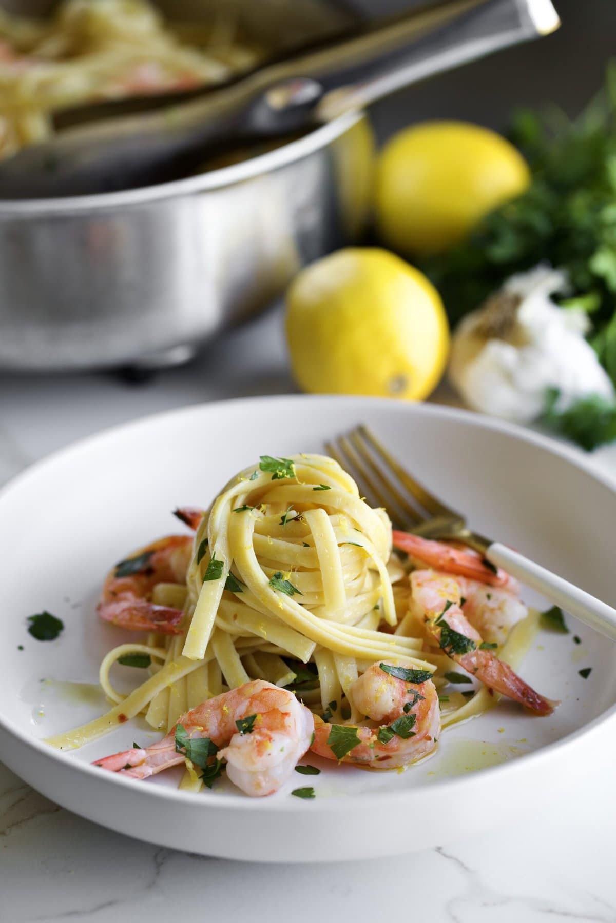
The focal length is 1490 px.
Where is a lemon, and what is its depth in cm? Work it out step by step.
Position in the image: (366, 327)
Opposite edges: (288, 295), (445, 358)
Size in the image = sqrt((445 - 288)^2 + (358 - 295)^2) = 169 px
Actual size ≈ 7.4 cm
Depth = focal length * actual size / size in the image = 1490 * 7.4 / 169 = 65.2 cm
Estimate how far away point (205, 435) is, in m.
0.59
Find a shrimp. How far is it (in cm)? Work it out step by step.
Position in the image: (240, 737)
Opposite edges: (94, 764), (312, 724)
Size in the image = sqrt((312 - 94)^2 + (764 - 724)^2) = 222 px
Actual size ≈ 6.5 cm
Depth = focal length * actual size / size in the image = 1490 * 6.5 / 222 = 43.6 cm
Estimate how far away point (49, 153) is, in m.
0.63
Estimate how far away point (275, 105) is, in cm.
65.3
